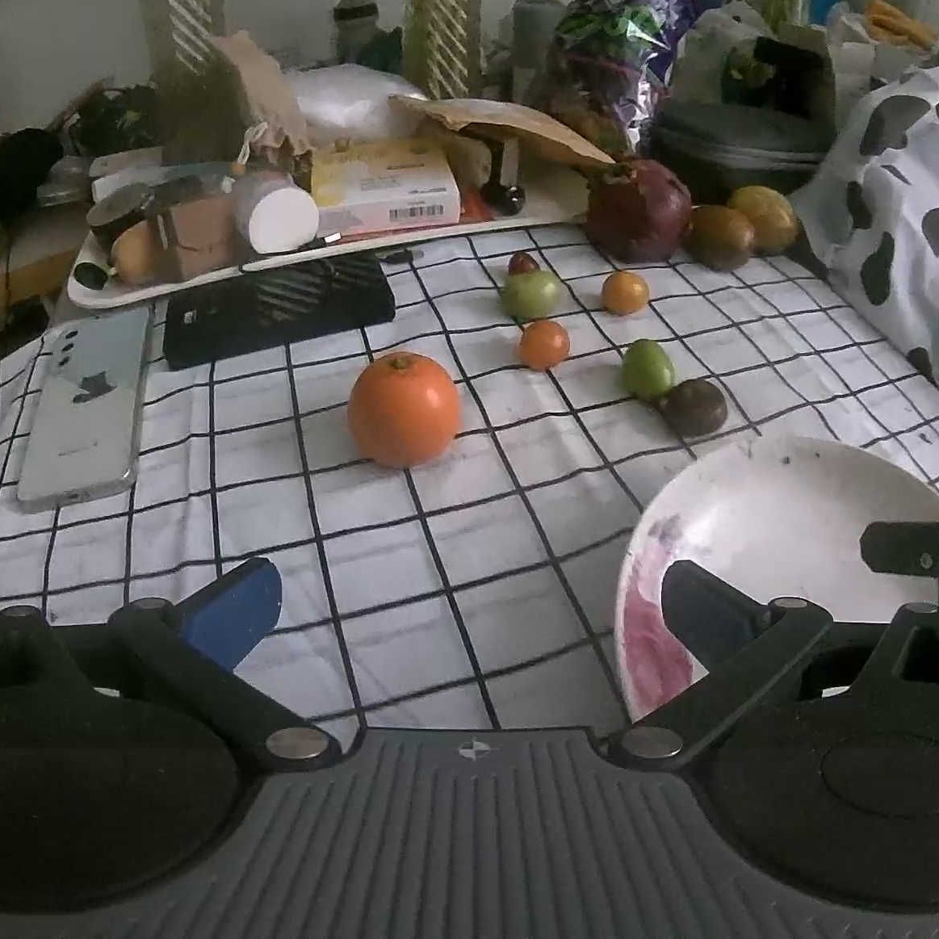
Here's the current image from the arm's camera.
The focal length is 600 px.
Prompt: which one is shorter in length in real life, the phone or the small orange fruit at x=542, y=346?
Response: The small orange fruit.

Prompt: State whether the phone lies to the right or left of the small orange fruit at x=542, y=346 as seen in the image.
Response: Left.

